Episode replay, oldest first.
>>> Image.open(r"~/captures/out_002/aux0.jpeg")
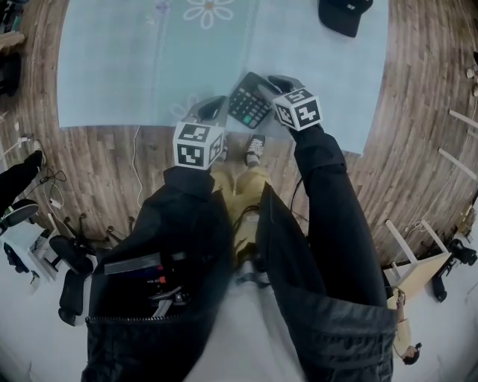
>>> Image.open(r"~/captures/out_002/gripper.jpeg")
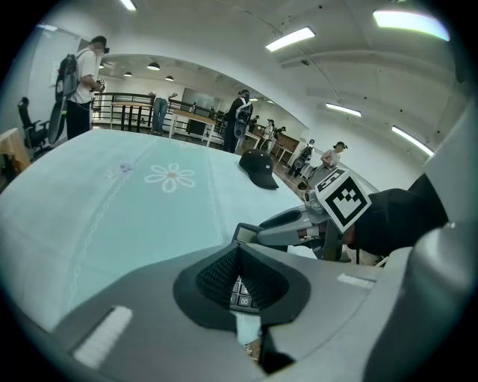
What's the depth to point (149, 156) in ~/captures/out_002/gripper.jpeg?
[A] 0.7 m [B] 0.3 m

B

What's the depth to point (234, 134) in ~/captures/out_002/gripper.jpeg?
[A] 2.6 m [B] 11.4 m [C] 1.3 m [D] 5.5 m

A

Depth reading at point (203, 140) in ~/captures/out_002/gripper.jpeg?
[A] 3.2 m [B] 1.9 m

A

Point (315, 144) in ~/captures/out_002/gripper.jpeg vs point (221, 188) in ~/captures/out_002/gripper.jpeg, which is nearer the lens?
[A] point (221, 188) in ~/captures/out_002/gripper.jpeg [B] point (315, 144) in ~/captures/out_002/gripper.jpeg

A

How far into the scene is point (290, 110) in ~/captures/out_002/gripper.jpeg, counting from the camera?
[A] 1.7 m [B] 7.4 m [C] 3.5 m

C

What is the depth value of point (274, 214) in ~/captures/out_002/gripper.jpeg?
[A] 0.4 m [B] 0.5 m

A

